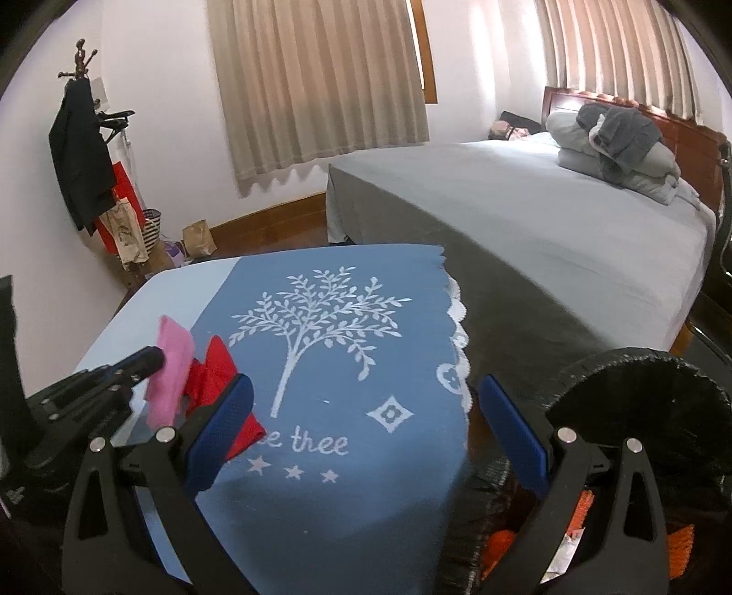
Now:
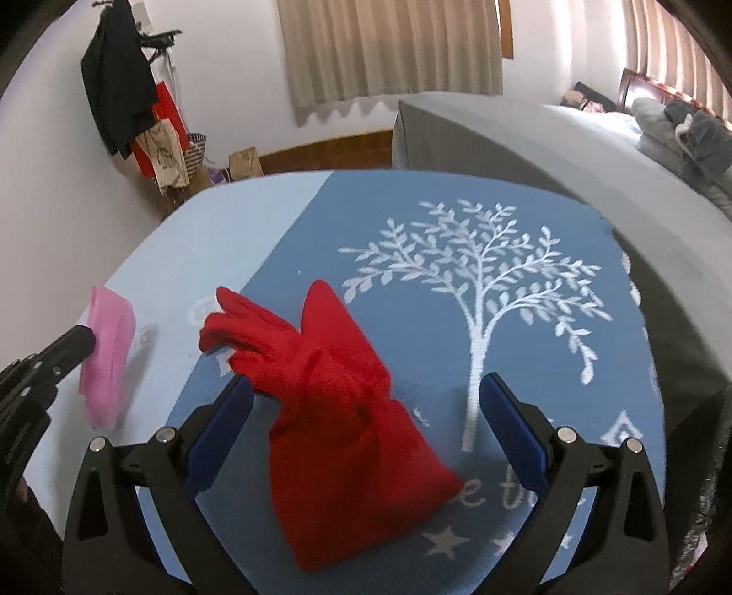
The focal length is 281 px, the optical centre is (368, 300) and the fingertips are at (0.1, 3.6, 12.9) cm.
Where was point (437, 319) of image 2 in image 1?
[273, 350]
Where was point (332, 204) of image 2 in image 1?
[234, 284]
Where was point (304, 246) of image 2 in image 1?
[213, 316]
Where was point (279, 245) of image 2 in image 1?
[200, 316]
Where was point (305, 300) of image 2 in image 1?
[208, 347]
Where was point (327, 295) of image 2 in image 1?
[217, 344]
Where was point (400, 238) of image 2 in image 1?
[267, 305]
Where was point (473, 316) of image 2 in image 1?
[292, 347]
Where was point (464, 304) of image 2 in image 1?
[289, 340]
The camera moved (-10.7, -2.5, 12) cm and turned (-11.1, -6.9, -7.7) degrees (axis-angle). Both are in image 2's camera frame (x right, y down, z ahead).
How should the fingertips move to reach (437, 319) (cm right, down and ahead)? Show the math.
Match in image 1: (273, 350)
Lens distortion: too large to triangulate
Estimated depth ≈ 16.4 cm
Right of the camera = (x - centre x) * depth / focal length = (437 - 368) * 16.4 / 281 = 4.0 cm
Down from the camera = (y - centre y) * depth / focal length = (319 - 300) * 16.4 / 281 = 1.1 cm
Offset = (right, down, depth) - fingertips = (4.0, 1.1, 16.4) - (0.1, 3.6, 12.9) = (3.9, -2.5, 3.5) cm
Between the fingers? no
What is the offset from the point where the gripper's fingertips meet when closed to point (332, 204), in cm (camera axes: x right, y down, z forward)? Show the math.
Match in image 1: (234, 284)
Lens distortion: too large to triangulate
Estimated depth ≈ 27.4 cm
Right of the camera ≈ -3.7 cm
Down from the camera ≈ -9.8 cm
Offset = (right, down, depth) - fingertips = (-3.7, -9.8, 27.4) - (0.1, 3.6, 12.9) = (-3.8, -13.4, 14.5) cm
Between the fingers? no
